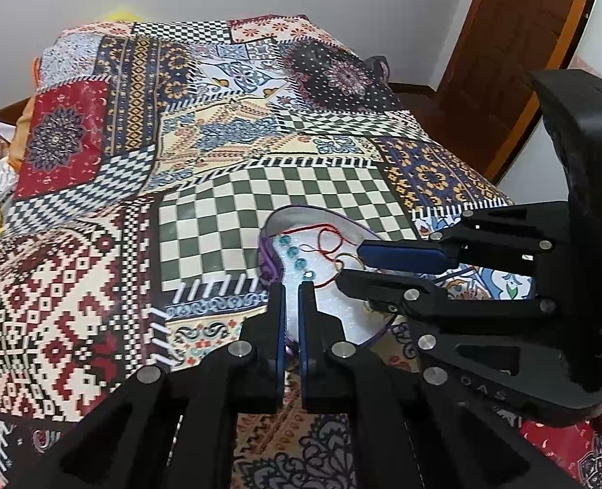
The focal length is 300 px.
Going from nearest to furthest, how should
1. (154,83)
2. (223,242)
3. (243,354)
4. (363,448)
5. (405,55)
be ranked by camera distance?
(363,448), (243,354), (223,242), (154,83), (405,55)

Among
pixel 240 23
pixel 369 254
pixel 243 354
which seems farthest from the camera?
pixel 240 23

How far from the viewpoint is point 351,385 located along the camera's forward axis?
0.071m

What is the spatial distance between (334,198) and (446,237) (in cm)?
12.1

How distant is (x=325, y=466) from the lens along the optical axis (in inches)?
4.99

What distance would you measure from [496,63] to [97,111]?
2.034 meters

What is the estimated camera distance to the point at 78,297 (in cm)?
15.1

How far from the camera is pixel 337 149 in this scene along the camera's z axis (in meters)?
0.285

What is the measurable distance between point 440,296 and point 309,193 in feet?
0.493

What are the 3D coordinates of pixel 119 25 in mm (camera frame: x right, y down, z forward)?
(-410, -481, 429)

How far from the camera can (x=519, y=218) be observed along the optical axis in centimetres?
13.6

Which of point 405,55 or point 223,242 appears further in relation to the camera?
point 405,55

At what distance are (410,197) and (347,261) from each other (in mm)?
130

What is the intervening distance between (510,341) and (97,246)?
24.2 centimetres

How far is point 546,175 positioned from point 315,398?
51.35 inches

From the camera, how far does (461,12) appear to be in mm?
1310

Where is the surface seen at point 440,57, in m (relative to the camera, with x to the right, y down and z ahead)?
(1.043, -1.334, 1.664)

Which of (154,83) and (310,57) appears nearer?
(154,83)

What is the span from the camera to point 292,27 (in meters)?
0.573

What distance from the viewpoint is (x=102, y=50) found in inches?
13.69

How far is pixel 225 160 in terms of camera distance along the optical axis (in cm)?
26.7

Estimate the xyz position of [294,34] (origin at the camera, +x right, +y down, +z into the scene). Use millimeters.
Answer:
(-14, -493, 569)

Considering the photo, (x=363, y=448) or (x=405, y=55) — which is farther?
(x=405, y=55)
